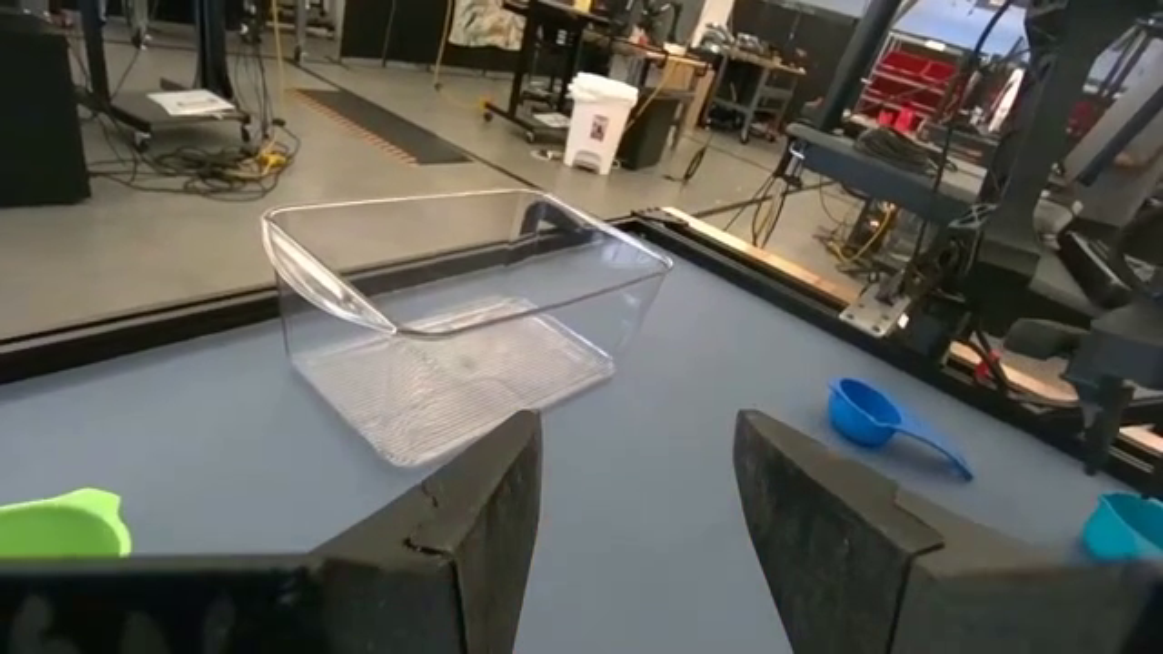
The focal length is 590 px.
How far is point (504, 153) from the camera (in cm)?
429.6
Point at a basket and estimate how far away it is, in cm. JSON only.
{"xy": [466, 298], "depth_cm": 52.7}
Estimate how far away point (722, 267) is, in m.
0.755
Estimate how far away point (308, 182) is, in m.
2.954
